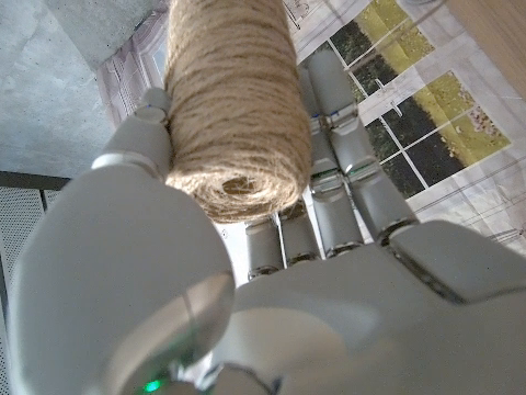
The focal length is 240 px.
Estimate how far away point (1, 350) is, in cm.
89.0
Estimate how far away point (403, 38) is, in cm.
45.4
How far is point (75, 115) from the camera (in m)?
1.048
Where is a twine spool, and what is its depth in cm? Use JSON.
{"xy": [238, 116], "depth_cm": 8.6}
